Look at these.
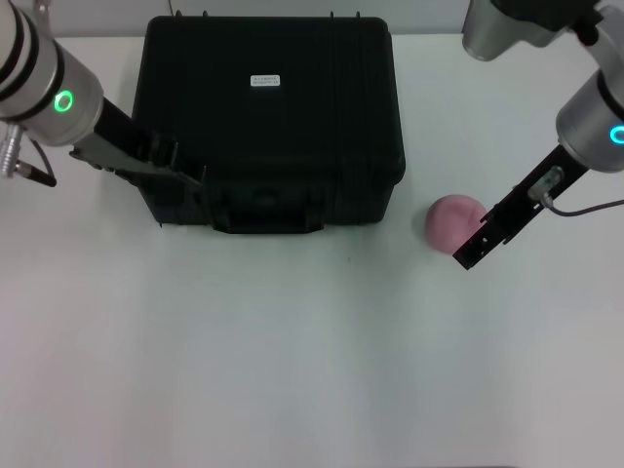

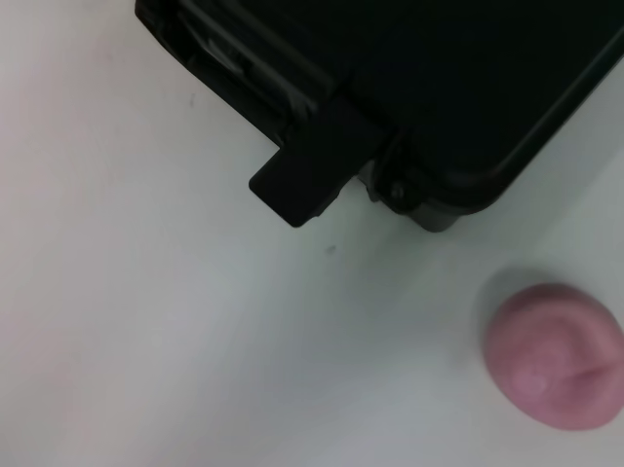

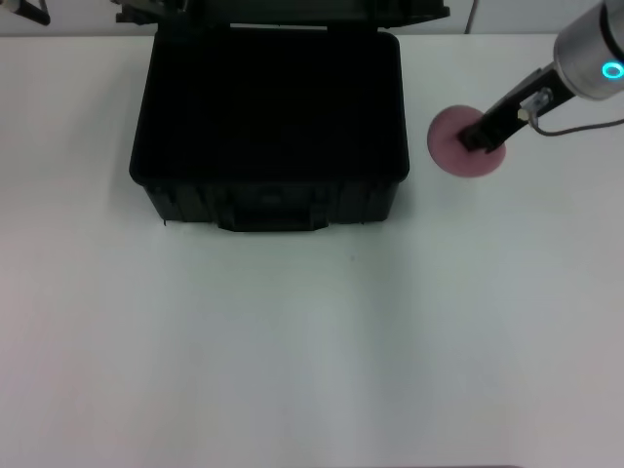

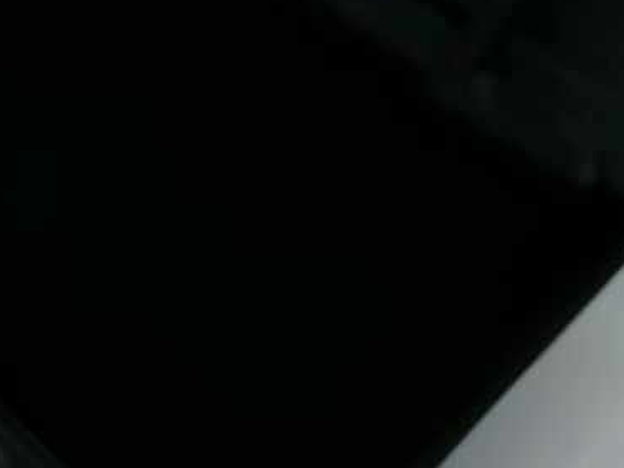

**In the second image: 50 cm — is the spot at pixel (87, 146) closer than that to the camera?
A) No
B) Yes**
B

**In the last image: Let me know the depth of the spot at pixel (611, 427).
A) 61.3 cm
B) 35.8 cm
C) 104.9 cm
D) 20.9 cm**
B

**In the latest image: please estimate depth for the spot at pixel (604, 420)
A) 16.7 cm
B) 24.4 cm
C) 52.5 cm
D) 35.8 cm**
D

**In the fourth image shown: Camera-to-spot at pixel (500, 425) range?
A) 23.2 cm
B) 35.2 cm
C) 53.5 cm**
B

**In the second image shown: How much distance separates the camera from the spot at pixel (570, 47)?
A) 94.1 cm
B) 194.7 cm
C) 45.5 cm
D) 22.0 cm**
D

